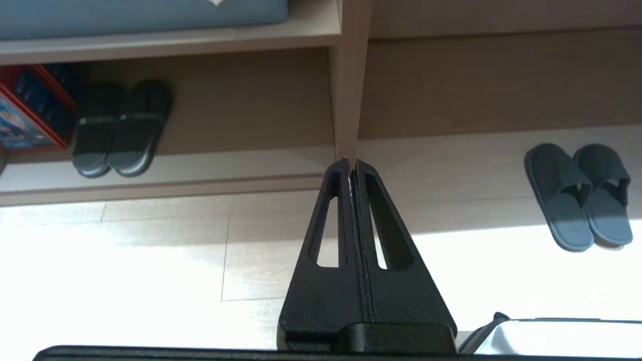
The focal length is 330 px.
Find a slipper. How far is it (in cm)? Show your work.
Position in the image: (560, 183)
Edges: (543, 144), (588, 247)
Span in pixels = √((588 - 543)² + (247 - 144)²) = 112 px
Physical span ≈ 26.2 cm
Distance from the camera = focal length × physical span / span in pixels = 330 × 26.2 / 112 = 77.2 cm
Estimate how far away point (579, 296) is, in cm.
66.6
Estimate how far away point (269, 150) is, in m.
0.77
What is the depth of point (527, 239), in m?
0.73
